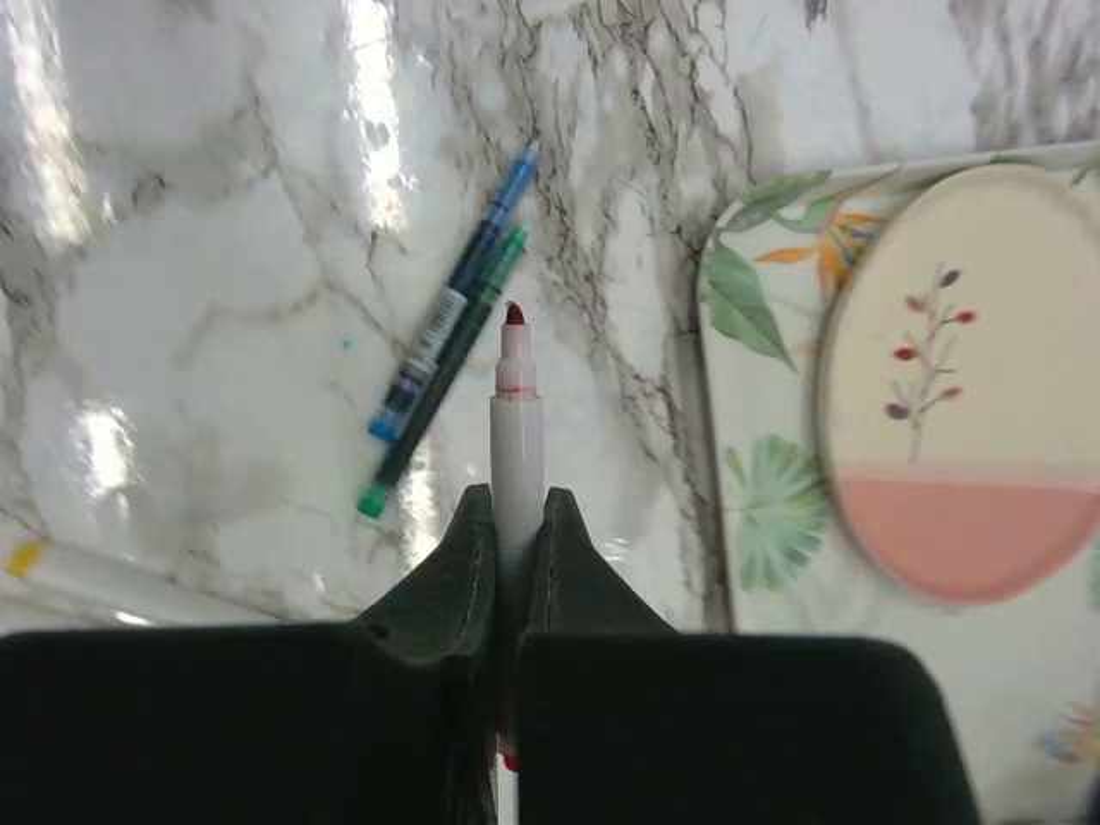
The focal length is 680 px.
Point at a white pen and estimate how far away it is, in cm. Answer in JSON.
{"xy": [518, 404], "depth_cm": 11.2}
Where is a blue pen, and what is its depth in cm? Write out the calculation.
Position in the image: (406, 387)
Edges: (380, 436), (538, 147)
Size in pixels = √((538 - 380)² + (436 - 147)²) = 329 px
Real size ≈ 11.8 cm
Distance from the camera = focal length × real size / size in pixels = 680 × 11.8 / 329 = 24.4 cm
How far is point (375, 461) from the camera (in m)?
0.241
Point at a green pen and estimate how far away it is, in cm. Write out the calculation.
Position in the image: (502, 258)
Edges: (367, 514), (519, 229)
Size in pixels = √((519 - 367)² + (514 - 229)²) = 323 px
Real size ≈ 11.4 cm
Distance from the camera = focal length × real size / size in pixels = 680 × 11.4 / 323 = 24.0 cm
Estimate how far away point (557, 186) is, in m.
0.252
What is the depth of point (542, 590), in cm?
9.0
